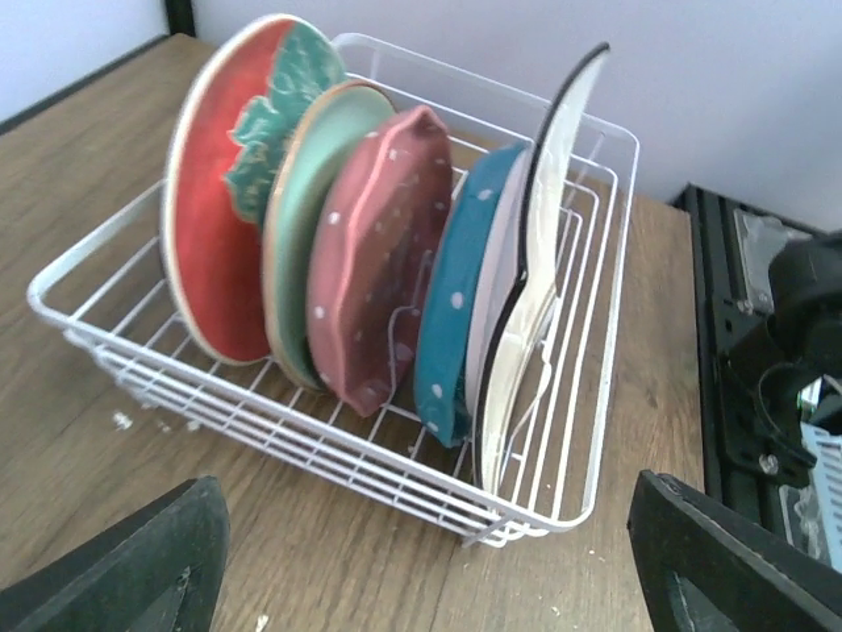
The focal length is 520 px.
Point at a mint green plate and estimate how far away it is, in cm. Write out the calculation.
Pixel: (351, 108)
Endpoints: (277, 361), (352, 81)
Size in the image = √((352 − 277)² + (361 − 81)²) = 290 px
Real size ≈ 16.4 cm
Distance = focal length × real size / size in the image = 520 × 16.4 / 290 = 29.4 cm
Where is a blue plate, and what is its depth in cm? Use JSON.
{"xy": [445, 321], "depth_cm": 25.0}
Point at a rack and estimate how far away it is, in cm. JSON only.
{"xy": [384, 454], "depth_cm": 24.5}
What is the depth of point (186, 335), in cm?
39.6
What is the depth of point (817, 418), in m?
0.460
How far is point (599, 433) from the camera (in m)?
0.286
